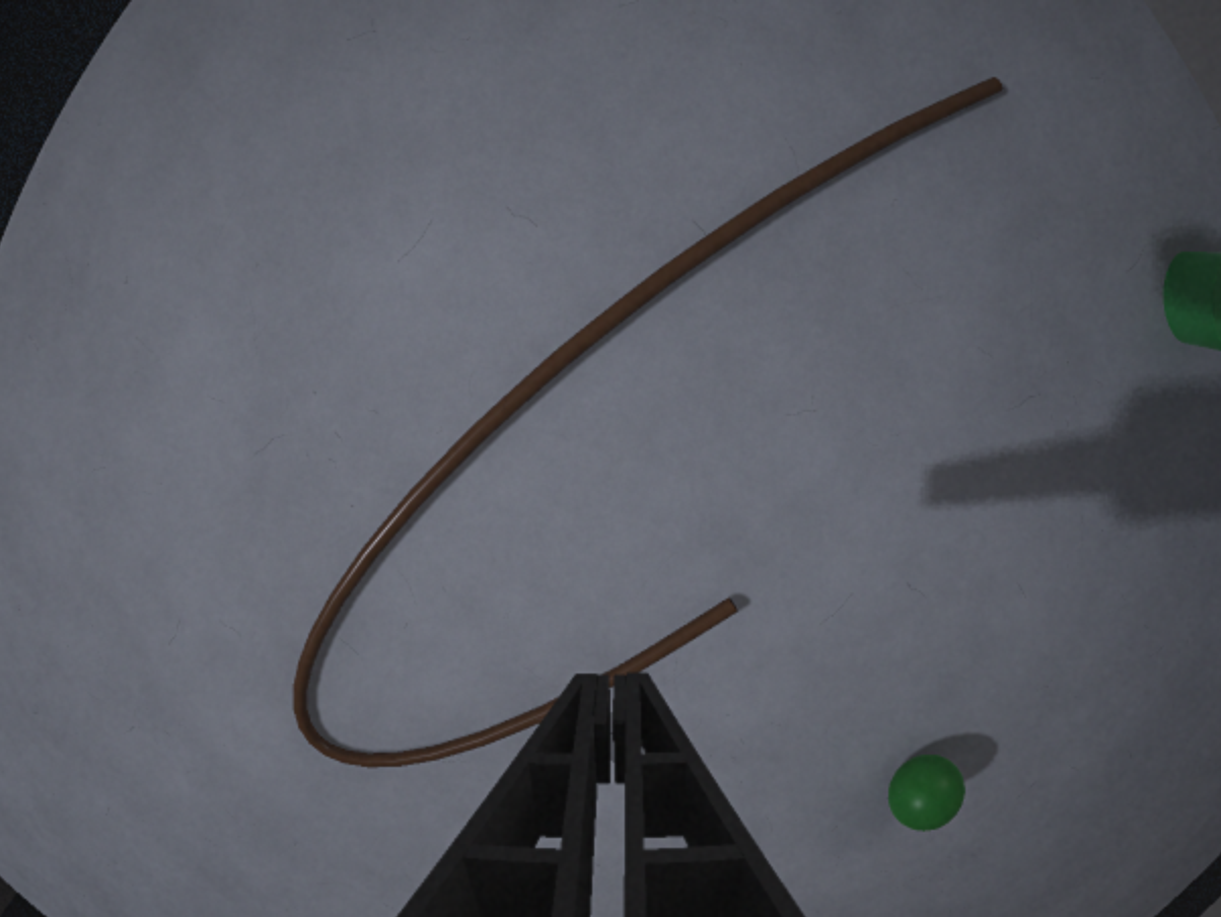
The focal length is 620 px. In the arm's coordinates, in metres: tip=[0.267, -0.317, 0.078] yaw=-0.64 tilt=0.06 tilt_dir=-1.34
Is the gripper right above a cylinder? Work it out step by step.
Cylinder: at (1211, 301)
Where the gripper would land: (605, 507)
Gap right in the picture ≈ 0.262 m
Gap up in the picture ≈ 0.094 m
Picture right, in the arm's axes = (cos(yaw), sin(yaw)) = (cos(-0.64), sin(-0.64)) = (0.802, -0.597)
Picture up, in the arm's axes = (-sin(yaw), cos(yaw)) = (0.597, 0.802)
Move = gap right * picture right + gap up * picture up = 0.262 * (0.802, -0.597) + 0.094 * (0.597, 0.802) = (0.266, -0.081) m
Goal = tip + move = (0.267, -0.317) + (0.266, -0.081) = (0.533, -0.398) m
Length of the move = sqrt(0.266^2 + (-0.081)^2) = 0.278 m
Lined up (within 0.02 m)? 0.278 >= 0.02, so no
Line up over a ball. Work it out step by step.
Ball: at (925, 792)
Where the gripper would land: (605, 507)
Gap right in the picture ≈ 0.142 m
Gap up in the picture ≈ -0.137 m
Picture right, in the arm's axes = (cos(yaw), sin(yaw)) = (cos(-0.64), sin(-0.64)) = (0.802, -0.597)
Picture up, in the arm's axes = (-sin(yaw), cos(yaw)) = (0.597, 0.802)
Move = gap right * picture right + gap up * picture up = 0.142 * (0.802, -0.597) + (-0.137) * (0.597, 0.802) = (0.032, -0.195) m
Goal = tip + move = (0.267, -0.317) + (0.032, -0.195) = (0.299, -0.512) m
Length of the move = sqrt(0.032^2 + (-0.195)^2) = 0.198 m
Lined up before moving (within 0.02 m)? 0.198 >= 0.02, so no
